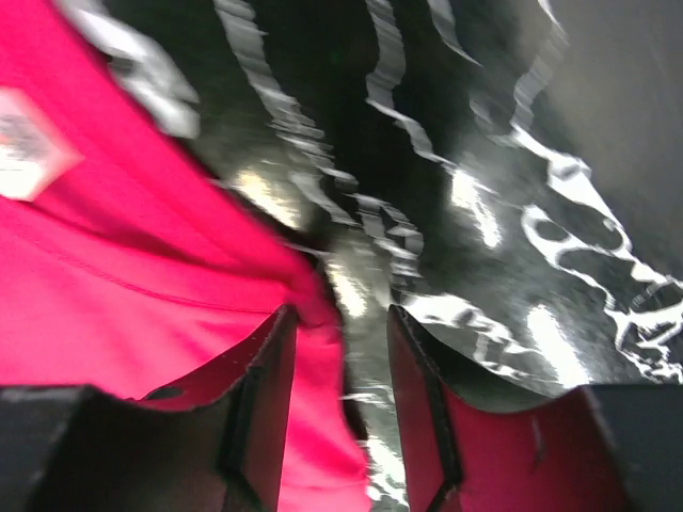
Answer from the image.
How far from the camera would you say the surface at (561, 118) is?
Approximately 11.5 cm.
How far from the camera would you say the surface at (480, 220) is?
Approximately 13.3 cm.
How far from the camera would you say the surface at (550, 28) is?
Approximately 10.4 cm.
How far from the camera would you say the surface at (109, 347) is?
Approximately 17.1 cm.
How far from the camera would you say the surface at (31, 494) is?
Approximately 3.0 cm.
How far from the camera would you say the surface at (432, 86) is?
Approximately 11.3 cm.
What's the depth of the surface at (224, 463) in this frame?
Approximately 6.4 cm.
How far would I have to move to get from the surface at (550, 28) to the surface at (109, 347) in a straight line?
Approximately 18.8 cm.
